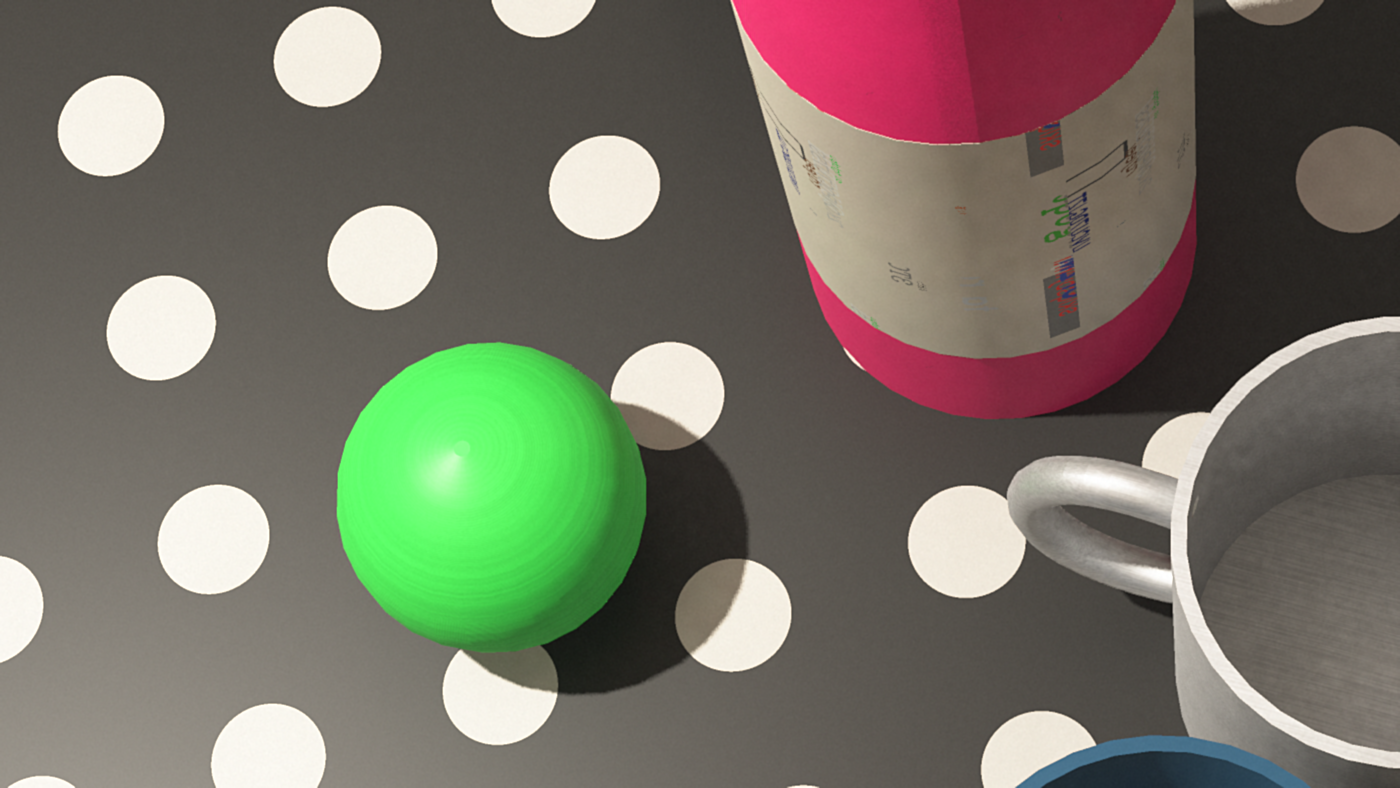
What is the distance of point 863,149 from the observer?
2.257 feet

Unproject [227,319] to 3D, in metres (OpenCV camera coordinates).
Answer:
(-0.109, -0.017, 0.853)

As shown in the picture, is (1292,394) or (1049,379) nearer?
(1292,394)

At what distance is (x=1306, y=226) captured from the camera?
0.826 meters

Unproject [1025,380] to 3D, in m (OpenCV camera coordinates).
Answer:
(0.070, -0.003, 0.798)

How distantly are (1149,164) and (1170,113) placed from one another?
12 millimetres

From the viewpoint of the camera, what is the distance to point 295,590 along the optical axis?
2.720 feet

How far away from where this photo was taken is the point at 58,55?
2.894 ft

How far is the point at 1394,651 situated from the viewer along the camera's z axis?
0.787 m

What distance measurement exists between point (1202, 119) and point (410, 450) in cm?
20.2

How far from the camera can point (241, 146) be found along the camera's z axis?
0.868 meters

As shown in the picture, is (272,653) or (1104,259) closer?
(1104,259)

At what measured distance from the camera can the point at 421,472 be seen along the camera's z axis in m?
0.764

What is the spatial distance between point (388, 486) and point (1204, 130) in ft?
0.682

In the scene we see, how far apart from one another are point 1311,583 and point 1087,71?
0.579 ft

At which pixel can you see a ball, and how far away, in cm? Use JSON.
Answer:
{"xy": [491, 497], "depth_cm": 76.1}

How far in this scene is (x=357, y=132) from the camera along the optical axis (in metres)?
0.865
